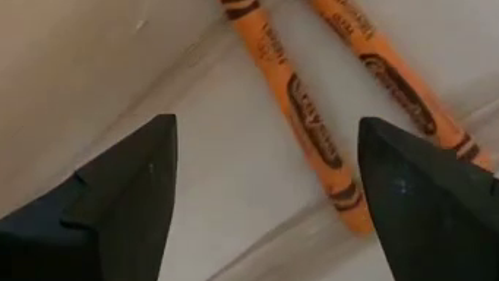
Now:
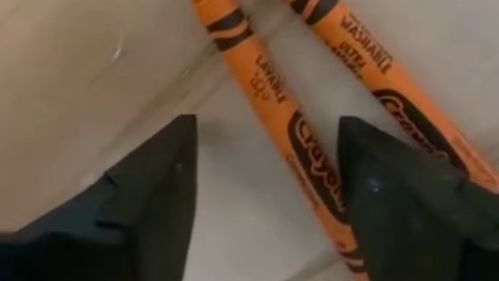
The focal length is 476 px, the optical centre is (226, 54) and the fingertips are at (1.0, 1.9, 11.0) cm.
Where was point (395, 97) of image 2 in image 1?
[378, 59]
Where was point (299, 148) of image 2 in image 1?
[295, 104]
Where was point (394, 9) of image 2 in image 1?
out of view
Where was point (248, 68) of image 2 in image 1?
[254, 34]
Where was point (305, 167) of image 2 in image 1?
[300, 121]
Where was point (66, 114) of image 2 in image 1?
[93, 77]
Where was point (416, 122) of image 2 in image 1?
[395, 80]
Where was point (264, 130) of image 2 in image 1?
[266, 88]
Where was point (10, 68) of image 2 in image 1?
[44, 36]
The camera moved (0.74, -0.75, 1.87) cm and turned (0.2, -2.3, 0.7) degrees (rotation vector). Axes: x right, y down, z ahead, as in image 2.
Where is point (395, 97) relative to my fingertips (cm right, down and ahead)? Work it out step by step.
Match in image 1: (378, 59)
Lens distortion: small
Corrected for the turn = (378, 59) rotated by (-0.2, 2.3, -0.7) degrees = (399, 59)
Parallax in y = 59 - 97 = -38 px
Pixels from centre = 59 - 54 = 5 px
Depth = (focal length · move down - pixels from centre · move ahead) / parallax = (476 · (-0.75) - 5 · 1.87) / (-38) = (-357 - 9.35) / (-38) = -366.35 / (-38) = 9.6 cm
Right of the camera = (x - centre x) · depth / focal length = (395 - 226) · 9.6 / 476 = 3.4 cm
Down from the camera = (y - centre y) · depth / focal length = (97 - 54) · 9.6 / 476 = 0.9 cm
From the fingertips = (right, down, depth) - fingertips = (3.4, 0.9, 9.6) - (1.0, 1.9, 11.0) = (2.4, -1.0, -1.4) cm
Between the fingers? maybe
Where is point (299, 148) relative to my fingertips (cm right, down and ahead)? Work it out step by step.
Match in image 1: (295, 104)
Lens distortion: small
Corrected for the turn = (295, 104) rotated by (-0.2, 2.3, -0.7) degrees = (315, 105)
Parallax in y = 105 - 148 = -43 px
Pixels from centre = 105 - 54 = 51 px
Depth = (focal length · move down - pixels from centre · move ahead) / parallax = (476 · (-0.75) - 51 · 1.87) / (-43) = (-357 - 95.37) / (-43) = -452.37 / (-43) = 10.5 cm
Right of the camera = (x - centre x) · depth / focal length = (299 - 226) · 10.5 / 476 = 1.6 cm
Down from the camera = (y - centre y) · depth / focal length = (148 - 54) · 10.5 / 476 = 2.1 cm
From the fingertips = (right, down, depth) - fingertips = (1.6, 2.1, 10.5) - (1.0, 1.9, 11.0) = (0.6, 0.2, -0.5) cm
Between the fingers? yes
